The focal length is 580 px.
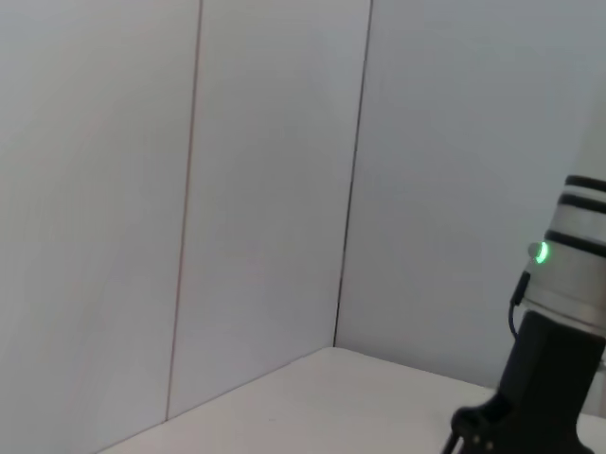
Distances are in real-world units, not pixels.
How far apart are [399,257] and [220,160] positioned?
37.5 centimetres

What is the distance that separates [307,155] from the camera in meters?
0.757

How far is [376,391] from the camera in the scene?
74.8cm

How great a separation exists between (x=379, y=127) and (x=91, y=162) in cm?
51.2

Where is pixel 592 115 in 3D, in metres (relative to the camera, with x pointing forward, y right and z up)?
(0.762, 0.387, 0.150)

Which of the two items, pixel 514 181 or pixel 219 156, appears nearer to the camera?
pixel 219 156

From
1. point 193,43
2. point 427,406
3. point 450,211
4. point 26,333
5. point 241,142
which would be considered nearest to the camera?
point 26,333

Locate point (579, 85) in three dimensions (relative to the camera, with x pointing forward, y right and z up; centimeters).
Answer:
(76.6, 37.1, 19.0)

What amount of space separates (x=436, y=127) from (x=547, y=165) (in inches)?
6.26

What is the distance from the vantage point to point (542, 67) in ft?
2.565

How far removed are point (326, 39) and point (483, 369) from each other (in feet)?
1.671

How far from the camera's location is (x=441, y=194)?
0.840 metres

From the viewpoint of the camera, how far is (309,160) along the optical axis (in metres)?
0.764

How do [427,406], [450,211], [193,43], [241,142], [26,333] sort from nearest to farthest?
[26,333] → [193,43] → [241,142] → [427,406] → [450,211]

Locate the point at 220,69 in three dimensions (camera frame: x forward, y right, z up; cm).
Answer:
(57.8, -7.6, 16.1)

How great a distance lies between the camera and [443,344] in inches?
33.49

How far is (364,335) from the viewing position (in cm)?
90.0

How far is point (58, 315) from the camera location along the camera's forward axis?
0.453 m

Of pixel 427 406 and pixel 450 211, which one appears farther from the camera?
pixel 450 211

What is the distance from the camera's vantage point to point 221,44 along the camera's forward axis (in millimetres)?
574

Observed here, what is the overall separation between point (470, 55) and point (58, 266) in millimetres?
627

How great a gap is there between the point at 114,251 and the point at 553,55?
62.5 cm
